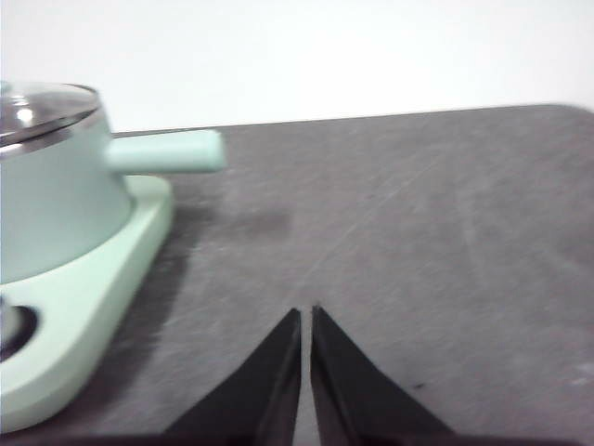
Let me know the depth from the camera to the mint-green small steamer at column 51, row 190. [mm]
268 millimeters.
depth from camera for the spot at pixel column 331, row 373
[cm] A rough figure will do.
9 centimeters.
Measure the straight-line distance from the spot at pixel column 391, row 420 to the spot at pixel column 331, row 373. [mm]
18 millimeters.
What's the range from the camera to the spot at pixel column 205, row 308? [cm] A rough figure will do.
32 centimeters.
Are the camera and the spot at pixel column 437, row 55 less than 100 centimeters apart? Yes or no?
Yes.
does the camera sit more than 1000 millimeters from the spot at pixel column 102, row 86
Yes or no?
No.
